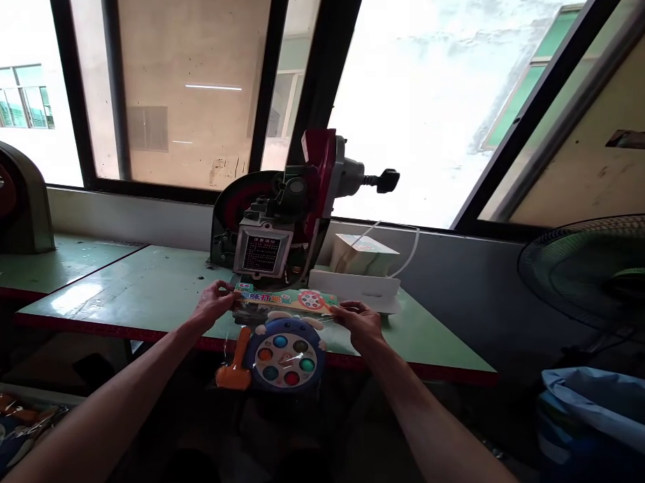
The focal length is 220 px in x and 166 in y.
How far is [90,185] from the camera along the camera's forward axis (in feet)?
2.773

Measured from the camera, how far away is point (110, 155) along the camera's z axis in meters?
0.779

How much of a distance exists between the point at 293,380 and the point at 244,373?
94 millimetres

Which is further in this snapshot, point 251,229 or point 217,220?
point 217,220

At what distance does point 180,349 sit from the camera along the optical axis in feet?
0.961

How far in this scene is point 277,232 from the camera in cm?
38.0

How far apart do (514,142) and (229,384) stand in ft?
4.302

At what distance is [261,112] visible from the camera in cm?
80.5

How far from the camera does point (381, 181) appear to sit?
18.20 inches

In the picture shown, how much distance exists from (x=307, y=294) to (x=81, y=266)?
0.847m

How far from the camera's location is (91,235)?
0.869m

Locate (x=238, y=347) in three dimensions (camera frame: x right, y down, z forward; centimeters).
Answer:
(-16.1, 27.4, 40.0)

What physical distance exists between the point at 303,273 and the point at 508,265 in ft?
3.336

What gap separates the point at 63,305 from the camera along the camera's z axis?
0.365 m

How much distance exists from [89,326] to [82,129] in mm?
1147

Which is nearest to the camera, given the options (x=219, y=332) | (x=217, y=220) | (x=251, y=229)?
(x=251, y=229)

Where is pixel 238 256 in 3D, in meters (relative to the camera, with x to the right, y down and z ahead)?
(-0.157, 0.038, 0.389)

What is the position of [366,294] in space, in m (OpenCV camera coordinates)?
(0.111, 0.198, 0.678)

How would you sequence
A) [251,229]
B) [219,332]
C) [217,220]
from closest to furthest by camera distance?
[251,229] < [219,332] < [217,220]

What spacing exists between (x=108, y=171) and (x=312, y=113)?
3.216 feet

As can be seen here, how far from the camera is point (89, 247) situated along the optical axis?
72.5cm
